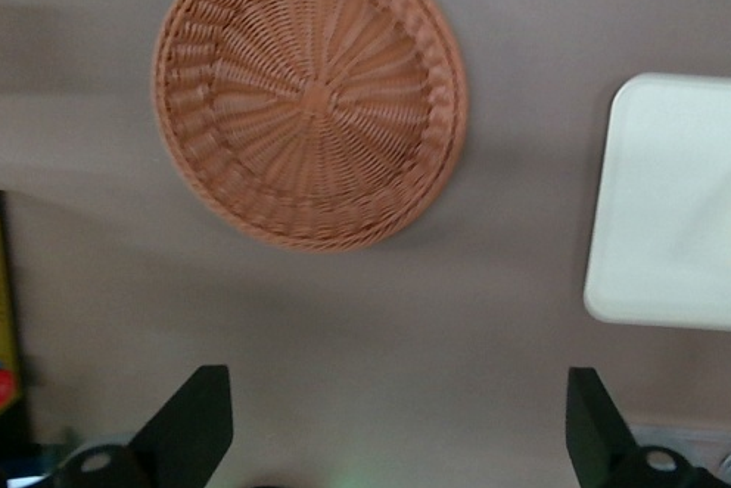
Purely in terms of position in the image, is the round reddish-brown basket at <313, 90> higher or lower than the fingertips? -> higher
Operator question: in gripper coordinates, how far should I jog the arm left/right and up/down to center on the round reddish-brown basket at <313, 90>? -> 11.6 cm left; 8.4 cm up
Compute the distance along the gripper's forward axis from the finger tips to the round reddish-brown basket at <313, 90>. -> 41.8 cm
